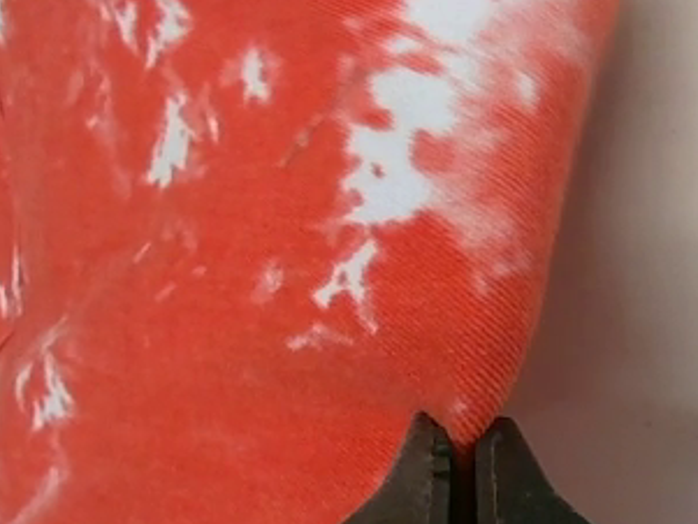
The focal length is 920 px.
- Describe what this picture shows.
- A dark gripper at the bottom edge is at the edge of a piece of red fabric with white blotches, with a plain pale surface to the right.
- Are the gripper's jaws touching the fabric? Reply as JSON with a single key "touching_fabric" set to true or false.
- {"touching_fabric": true}
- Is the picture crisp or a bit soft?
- The picture is a bit soft, with little fine detail.
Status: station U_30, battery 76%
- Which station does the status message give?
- The status message gives station U_30.
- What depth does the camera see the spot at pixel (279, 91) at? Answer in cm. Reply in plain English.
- Seen from the camera, the spot at pixel (279, 91) lies at a depth of 19.3 cm.
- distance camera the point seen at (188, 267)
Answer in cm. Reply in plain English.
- From the viewpoint of this photo, the point seen at (188, 267) is 20.3 cm away.
